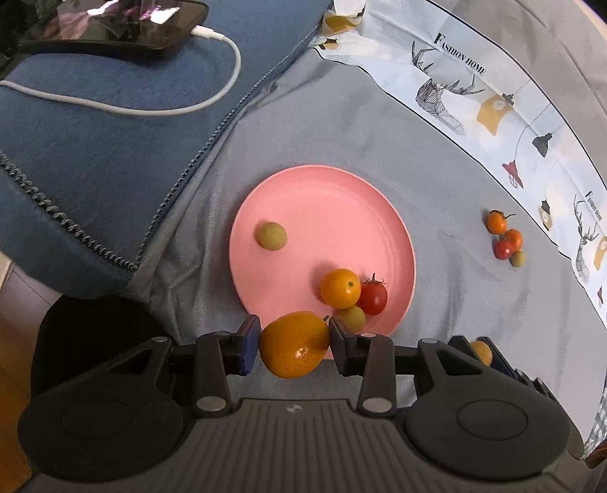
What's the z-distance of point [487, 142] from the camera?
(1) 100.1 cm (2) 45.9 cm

2

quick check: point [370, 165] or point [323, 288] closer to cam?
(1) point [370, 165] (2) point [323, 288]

2

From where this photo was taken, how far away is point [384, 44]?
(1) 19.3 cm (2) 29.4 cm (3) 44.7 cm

3

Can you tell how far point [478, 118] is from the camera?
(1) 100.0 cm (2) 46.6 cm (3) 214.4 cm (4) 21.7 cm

2

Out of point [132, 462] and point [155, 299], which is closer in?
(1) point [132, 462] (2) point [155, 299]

1

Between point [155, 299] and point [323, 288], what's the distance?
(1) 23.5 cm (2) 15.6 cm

2

